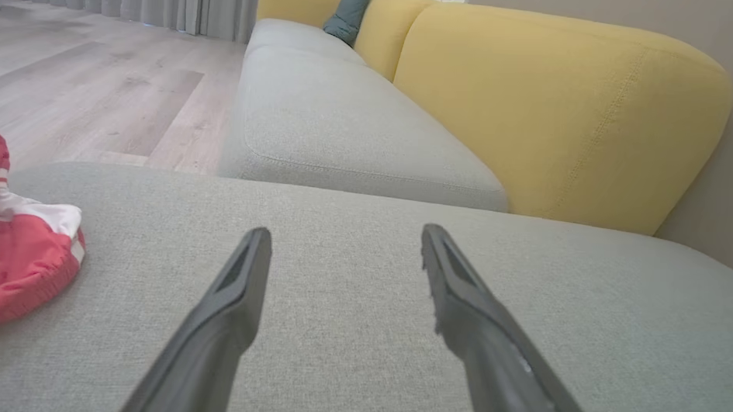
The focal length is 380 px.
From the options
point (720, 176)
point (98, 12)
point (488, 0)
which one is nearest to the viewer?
point (720, 176)

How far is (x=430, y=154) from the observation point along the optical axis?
76.5 centimetres

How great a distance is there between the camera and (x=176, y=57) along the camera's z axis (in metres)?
2.40

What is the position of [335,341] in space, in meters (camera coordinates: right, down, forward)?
(-0.022, 0.096, 0.265)

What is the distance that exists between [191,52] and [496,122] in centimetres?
248.9

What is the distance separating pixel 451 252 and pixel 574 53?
819 millimetres

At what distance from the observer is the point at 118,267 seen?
0.893ft

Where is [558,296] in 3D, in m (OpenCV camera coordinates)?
(0.188, 0.089, 0.381)

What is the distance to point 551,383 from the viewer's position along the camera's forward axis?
2.46 inches

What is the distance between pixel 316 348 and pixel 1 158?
27.3 cm

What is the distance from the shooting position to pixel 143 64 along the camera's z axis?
2.05 metres

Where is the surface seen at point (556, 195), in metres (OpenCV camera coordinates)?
(0.367, -0.020, 0.753)

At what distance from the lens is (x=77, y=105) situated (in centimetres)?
136.4

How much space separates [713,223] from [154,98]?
192.3 cm

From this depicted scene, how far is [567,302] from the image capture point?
14.79 inches

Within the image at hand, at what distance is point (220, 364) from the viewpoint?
0.224 feet

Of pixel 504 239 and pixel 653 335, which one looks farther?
pixel 504 239

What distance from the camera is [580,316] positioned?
0.36 meters

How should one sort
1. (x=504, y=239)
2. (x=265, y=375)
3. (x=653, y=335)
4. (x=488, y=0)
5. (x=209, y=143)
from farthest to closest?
(x=488, y=0), (x=209, y=143), (x=504, y=239), (x=653, y=335), (x=265, y=375)

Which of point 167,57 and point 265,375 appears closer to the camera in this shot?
point 265,375

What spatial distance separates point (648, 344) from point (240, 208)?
412 millimetres

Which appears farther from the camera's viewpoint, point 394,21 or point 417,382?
point 394,21

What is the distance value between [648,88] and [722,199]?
0.30 meters
